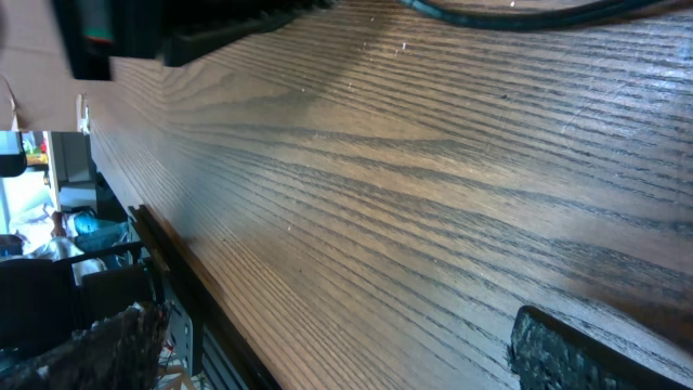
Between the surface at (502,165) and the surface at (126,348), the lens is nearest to the surface at (126,348).
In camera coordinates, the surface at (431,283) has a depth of 0.145 m.
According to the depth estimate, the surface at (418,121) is 0.140 m from the camera.
